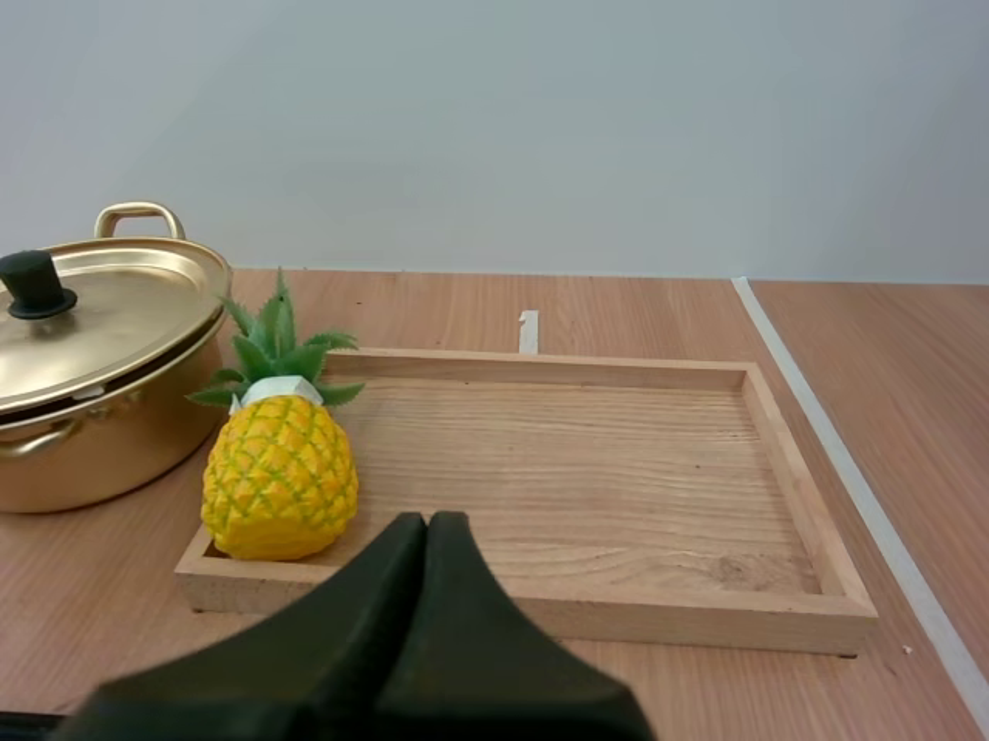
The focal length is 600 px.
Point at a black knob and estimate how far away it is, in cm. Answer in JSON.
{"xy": [28, 277], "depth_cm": 27.3}
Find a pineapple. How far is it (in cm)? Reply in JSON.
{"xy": [280, 479], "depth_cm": 21.7}
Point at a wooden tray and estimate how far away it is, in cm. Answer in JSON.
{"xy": [640, 497], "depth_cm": 27.7}
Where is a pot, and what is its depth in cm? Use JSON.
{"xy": [112, 320], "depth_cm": 28.3}
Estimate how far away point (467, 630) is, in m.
0.067
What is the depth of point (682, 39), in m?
0.379
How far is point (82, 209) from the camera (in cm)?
47.7
